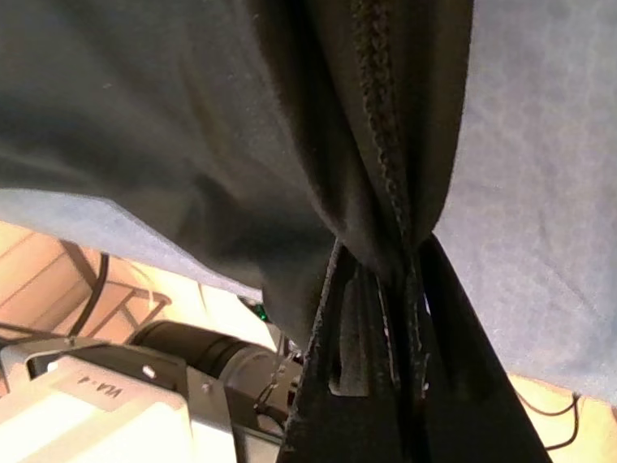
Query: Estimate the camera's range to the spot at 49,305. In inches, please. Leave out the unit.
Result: 50.5
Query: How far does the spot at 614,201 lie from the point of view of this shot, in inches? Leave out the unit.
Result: 5.2
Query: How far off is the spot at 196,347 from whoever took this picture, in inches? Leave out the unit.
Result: 19.1
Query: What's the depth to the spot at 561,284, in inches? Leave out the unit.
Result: 6.2
